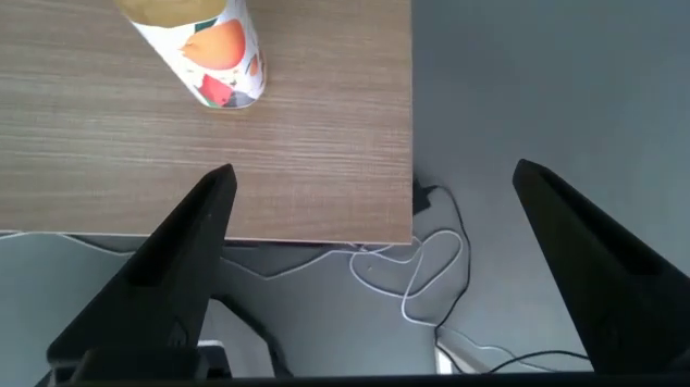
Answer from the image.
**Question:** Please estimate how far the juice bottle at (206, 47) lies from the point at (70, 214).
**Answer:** 7.5 inches

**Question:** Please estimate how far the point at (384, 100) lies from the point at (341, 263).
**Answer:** 29.8 inches

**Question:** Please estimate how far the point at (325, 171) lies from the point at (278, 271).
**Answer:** 29.7 inches

